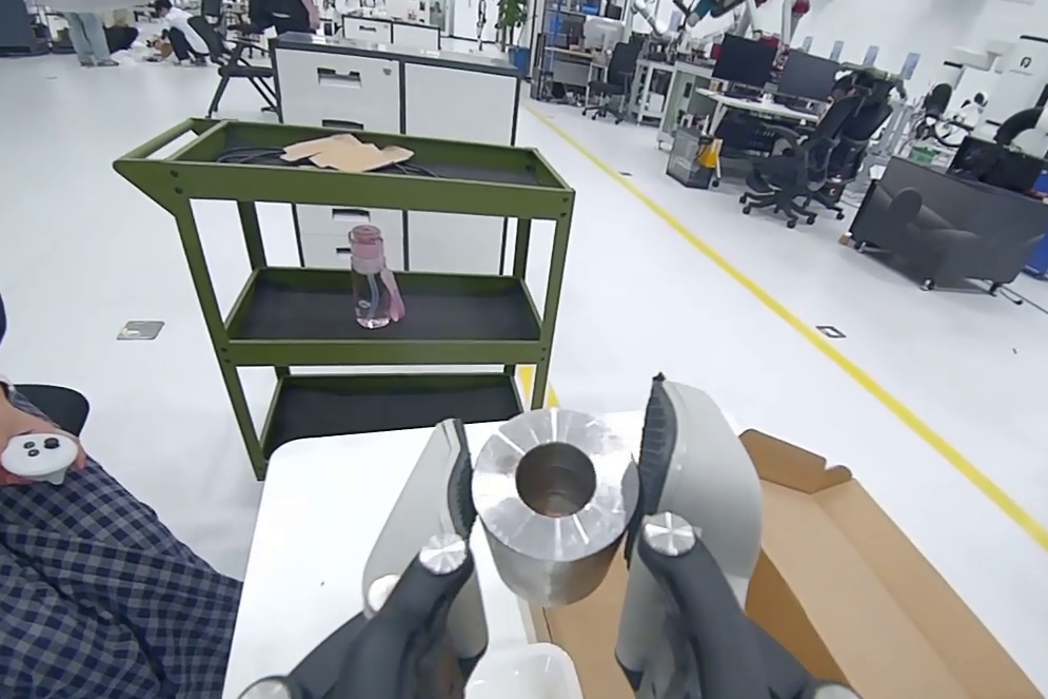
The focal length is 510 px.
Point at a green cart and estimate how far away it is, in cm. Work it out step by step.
Pixel: (380, 353)
Endpoints: (199, 305), (570, 215)
Apparent span = √((570 - 199)² + (305 - 215)²) = 382 px
Actual span ≈ 69.1 cm
Depth = focal length × actual span / apparent span = 510 × 69.1 / 382 = 92.3 cm
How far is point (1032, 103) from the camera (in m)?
2.632
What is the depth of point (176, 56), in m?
4.211
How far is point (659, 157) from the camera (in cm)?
474.9
